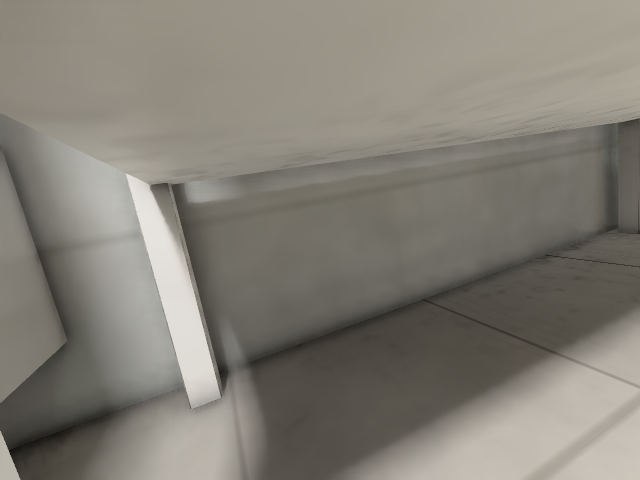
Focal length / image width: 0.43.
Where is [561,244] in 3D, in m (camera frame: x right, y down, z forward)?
(0.535, 0.010, 0.633)

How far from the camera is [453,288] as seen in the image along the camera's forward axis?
0.53 meters

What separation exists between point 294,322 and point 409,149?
0.967 ft

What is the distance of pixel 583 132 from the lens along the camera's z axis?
24.65 inches

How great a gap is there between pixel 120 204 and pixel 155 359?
0.630 feet

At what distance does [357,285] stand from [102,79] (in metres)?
0.41

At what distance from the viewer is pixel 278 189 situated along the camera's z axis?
392 millimetres

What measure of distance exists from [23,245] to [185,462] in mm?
262

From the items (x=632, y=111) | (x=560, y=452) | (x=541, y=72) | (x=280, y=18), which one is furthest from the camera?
(x=632, y=111)

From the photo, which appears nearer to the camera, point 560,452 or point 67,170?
point 560,452

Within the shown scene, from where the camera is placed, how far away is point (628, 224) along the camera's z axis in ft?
2.14

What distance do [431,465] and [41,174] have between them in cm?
45.1

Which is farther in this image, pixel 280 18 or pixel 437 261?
pixel 437 261

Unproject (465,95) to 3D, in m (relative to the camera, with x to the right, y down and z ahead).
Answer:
(0.077, -0.076, 0.151)

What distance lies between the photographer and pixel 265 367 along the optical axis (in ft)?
1.24

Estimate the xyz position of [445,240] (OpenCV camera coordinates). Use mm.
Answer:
(223, 1, 509)

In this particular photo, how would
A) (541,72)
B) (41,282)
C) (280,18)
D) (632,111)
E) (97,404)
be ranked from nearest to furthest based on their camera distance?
1. (280,18)
2. (541,72)
3. (41,282)
4. (97,404)
5. (632,111)

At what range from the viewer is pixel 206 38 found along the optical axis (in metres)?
0.06

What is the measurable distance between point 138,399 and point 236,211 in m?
0.26

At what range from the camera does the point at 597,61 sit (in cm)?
13.1

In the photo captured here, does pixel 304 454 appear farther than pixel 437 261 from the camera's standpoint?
No

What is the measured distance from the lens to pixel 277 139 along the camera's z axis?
0.18 metres

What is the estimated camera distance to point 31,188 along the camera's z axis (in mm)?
297
